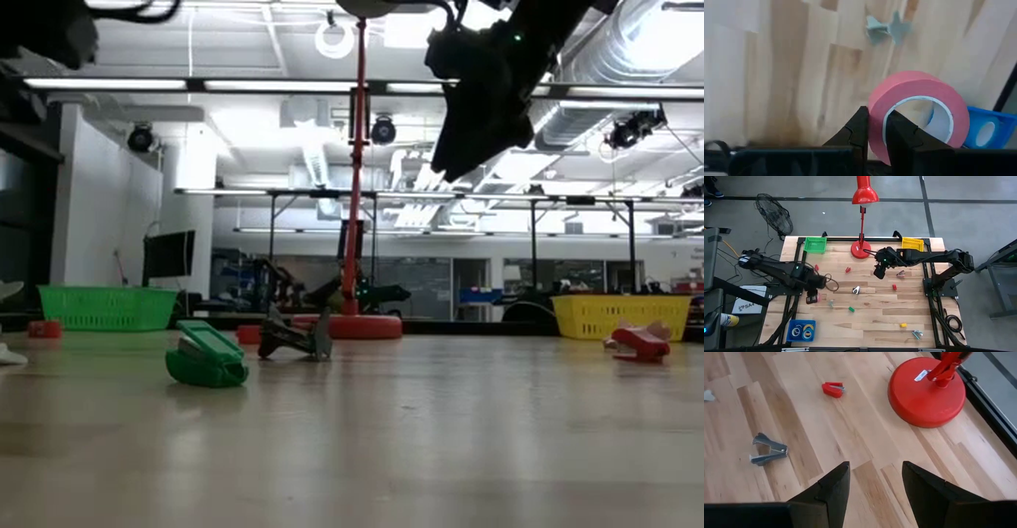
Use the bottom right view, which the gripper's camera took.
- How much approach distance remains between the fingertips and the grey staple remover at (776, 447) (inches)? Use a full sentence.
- Along where the gripper points, the separation between its tips and the grey staple remover at (776, 447) is 5.9 inches.
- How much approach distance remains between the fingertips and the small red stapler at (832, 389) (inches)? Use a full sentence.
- Along where the gripper points, the separation between its tips and the small red stapler at (832, 389) is 8.8 inches.
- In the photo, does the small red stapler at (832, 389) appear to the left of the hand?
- yes
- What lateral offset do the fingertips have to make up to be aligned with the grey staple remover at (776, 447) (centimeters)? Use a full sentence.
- The horizontal offset in the image from the tool tip to the grey staple remover at (776, 447) is 15.7 centimeters to the left.
